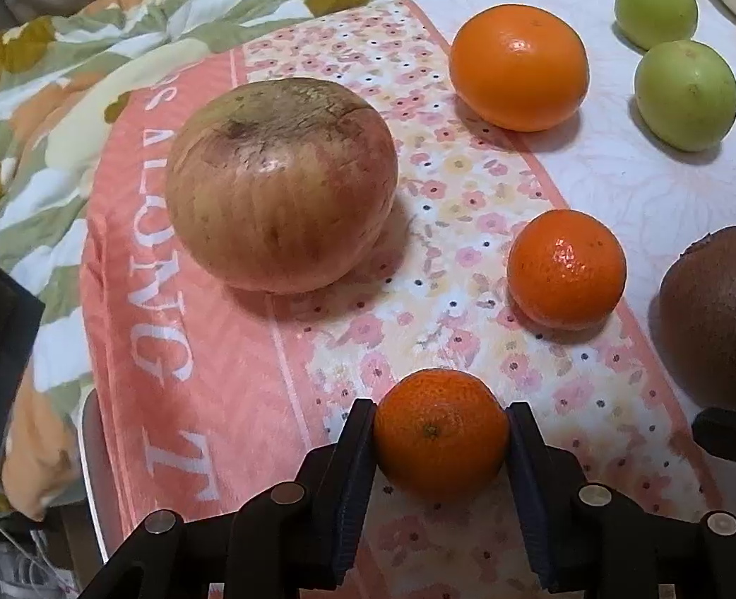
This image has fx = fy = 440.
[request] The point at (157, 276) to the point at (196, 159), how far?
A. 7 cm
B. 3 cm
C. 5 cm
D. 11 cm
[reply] A
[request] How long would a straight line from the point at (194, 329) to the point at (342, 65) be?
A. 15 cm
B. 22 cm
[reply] A
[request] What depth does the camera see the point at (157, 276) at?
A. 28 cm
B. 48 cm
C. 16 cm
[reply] C
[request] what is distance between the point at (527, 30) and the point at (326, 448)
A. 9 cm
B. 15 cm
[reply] B
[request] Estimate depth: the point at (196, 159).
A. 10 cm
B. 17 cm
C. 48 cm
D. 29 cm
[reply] A
